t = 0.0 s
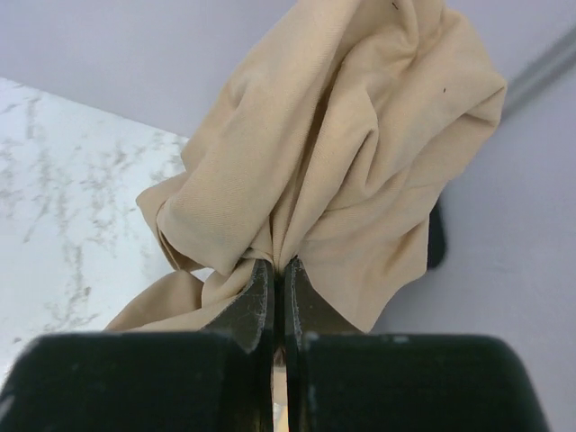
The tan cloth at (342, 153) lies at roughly 0.116 metres from the camera.
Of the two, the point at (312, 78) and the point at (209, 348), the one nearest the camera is the point at (209, 348).
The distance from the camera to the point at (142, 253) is 0.568 metres.
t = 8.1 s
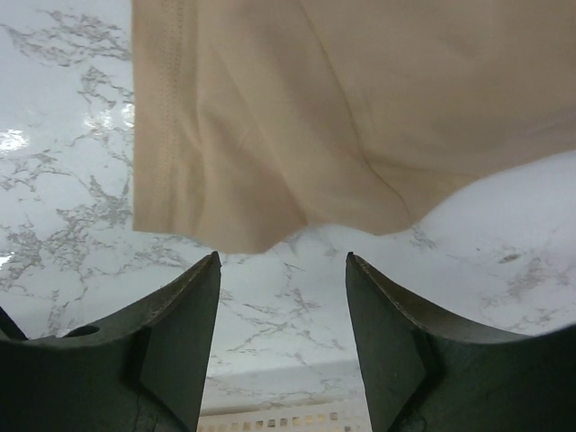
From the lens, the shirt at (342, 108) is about 0.182 metres away.
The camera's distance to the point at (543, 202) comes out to 0.212 metres.
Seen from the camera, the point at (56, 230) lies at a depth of 0.219 metres.
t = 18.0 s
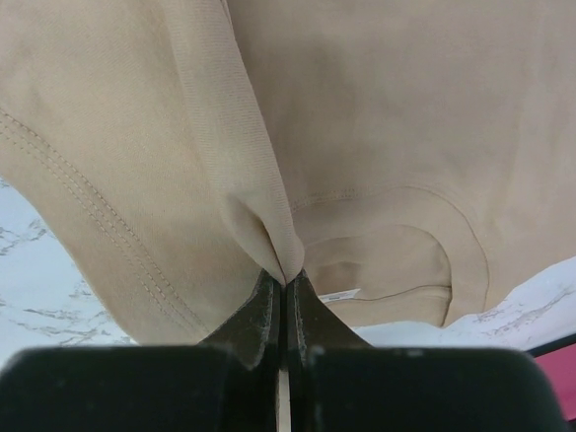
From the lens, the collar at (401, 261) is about 0.227 metres away.
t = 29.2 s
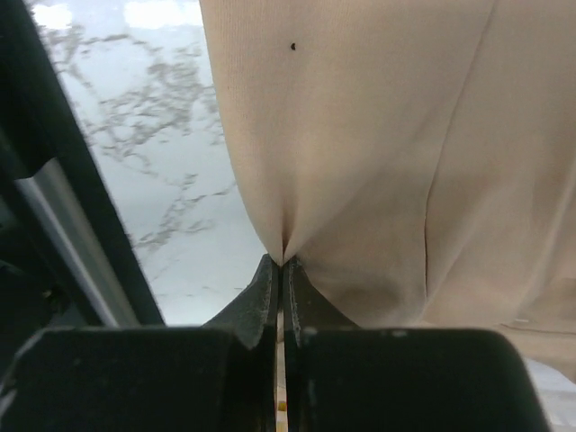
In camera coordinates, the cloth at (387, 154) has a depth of 0.144 metres.
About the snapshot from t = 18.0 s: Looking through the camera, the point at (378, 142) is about 0.182 metres away.
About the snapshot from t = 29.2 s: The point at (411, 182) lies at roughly 0.153 metres from the camera.
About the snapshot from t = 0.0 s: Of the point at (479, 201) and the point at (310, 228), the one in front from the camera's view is the point at (310, 228).
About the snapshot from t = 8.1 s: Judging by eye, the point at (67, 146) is 0.192 metres from the camera.
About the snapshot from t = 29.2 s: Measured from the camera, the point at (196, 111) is 0.142 metres away.
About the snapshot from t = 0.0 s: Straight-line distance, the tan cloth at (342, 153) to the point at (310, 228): 0.033 metres.
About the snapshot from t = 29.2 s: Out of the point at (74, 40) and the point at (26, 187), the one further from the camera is the point at (26, 187).
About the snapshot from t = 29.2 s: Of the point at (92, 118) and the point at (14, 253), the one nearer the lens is the point at (92, 118).
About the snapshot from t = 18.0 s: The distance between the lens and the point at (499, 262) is 0.247 metres.
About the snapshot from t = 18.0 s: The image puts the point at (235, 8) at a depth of 0.139 metres.
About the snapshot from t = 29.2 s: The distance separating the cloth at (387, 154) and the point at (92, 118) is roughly 0.127 metres.
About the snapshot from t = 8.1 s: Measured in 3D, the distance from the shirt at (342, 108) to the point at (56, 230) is 0.189 metres.
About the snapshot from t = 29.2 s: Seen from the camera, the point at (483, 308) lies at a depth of 0.183 metres.
